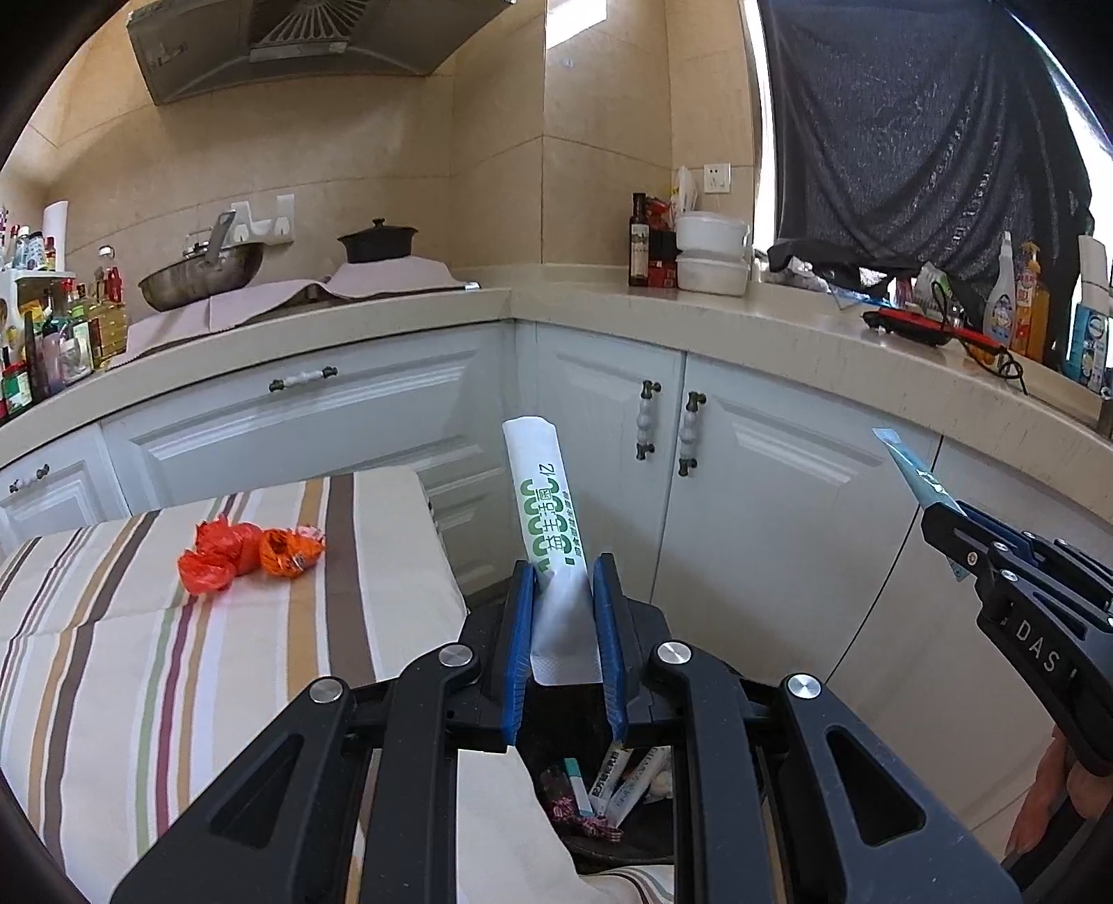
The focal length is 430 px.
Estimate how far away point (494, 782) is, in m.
0.165
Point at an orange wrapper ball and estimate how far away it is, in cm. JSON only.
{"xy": [287, 553], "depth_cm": 28.0}
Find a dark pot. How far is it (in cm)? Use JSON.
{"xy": [380, 243], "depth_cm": 79.3}
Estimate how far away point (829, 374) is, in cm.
35.8
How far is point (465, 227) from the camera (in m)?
1.073
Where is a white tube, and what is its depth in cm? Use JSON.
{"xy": [562, 651], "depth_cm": 11.0}
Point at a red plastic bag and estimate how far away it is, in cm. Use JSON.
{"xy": [206, 572], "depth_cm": 23.6}
